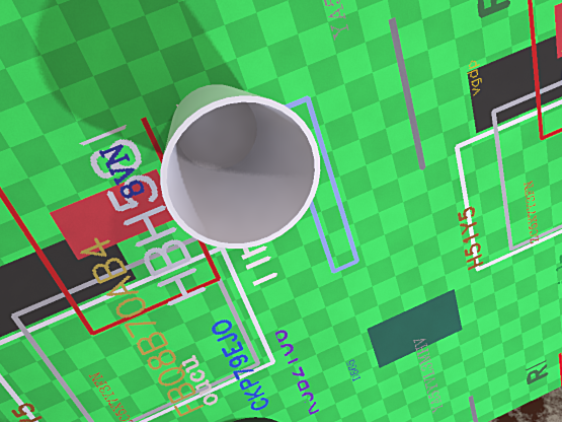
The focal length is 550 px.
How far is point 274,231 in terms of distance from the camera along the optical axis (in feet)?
0.958

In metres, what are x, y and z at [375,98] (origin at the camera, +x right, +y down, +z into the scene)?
(0.063, -0.075, 0.367)

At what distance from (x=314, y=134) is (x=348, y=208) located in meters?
0.064

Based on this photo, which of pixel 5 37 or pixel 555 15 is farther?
pixel 555 15

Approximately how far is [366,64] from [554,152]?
0.181 meters

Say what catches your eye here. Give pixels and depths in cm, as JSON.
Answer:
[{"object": "cup", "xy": [237, 167], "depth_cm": 35.2}]

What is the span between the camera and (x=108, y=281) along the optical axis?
14.60 inches

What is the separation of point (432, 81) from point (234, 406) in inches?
11.63

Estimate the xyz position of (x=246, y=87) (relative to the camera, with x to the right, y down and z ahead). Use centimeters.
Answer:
(-2.2, -7.7, 34.1)

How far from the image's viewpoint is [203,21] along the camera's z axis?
318mm

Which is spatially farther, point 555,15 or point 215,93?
point 555,15

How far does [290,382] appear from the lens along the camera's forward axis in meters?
0.452

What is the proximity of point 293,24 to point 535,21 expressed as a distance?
0.570 feet

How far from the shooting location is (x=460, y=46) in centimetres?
36.7

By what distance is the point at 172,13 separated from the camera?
312mm

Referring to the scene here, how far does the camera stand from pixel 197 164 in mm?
349

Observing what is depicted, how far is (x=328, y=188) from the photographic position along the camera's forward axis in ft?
1.266
